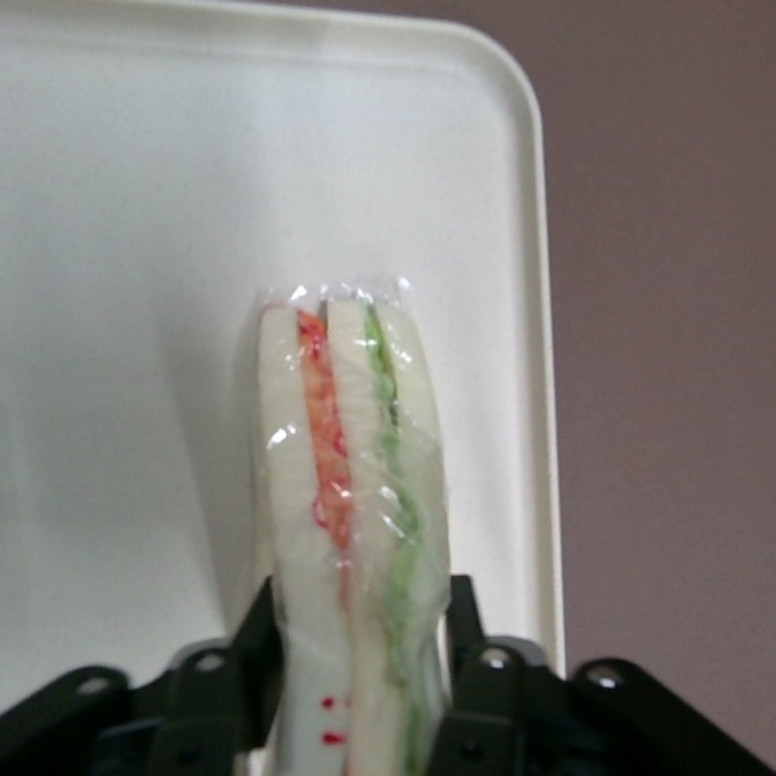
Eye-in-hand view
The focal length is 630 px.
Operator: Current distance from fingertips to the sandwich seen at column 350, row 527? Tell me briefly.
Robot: 1.1 inches in a straight line.
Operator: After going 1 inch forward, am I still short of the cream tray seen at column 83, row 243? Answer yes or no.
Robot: yes
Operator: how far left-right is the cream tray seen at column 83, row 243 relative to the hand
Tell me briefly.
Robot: Roughly 3.6 inches left.
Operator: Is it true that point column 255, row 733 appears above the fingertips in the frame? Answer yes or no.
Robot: No.
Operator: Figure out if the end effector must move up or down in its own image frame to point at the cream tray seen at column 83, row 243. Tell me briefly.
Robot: Needs to go up.
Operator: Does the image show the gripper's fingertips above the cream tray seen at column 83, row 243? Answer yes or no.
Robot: No.
